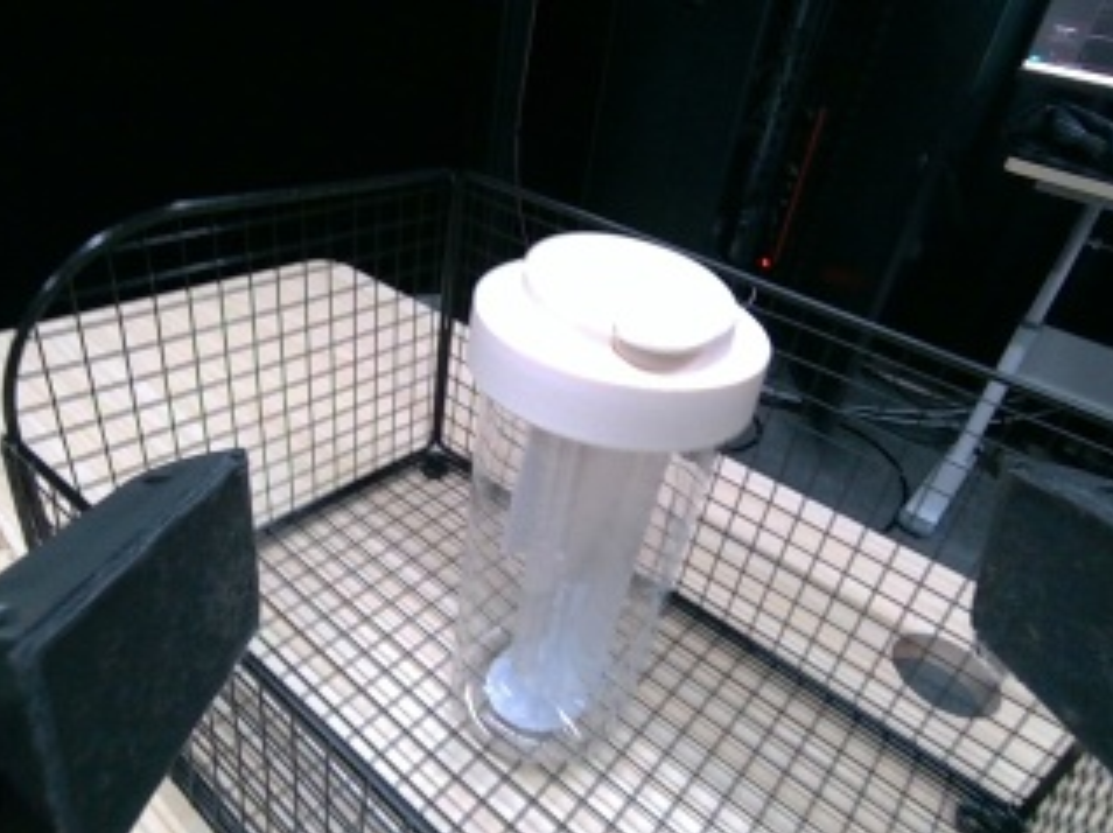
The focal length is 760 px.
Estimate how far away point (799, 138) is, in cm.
176.2
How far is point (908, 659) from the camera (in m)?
0.355
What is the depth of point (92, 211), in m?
1.039
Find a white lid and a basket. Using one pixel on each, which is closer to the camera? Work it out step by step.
White lid: at (617, 351), depth ≈ 18.6 cm
Basket: at (813, 740), depth ≈ 31.0 cm
Comparison: 18.6 < 31.0
Closer to the camera: white lid
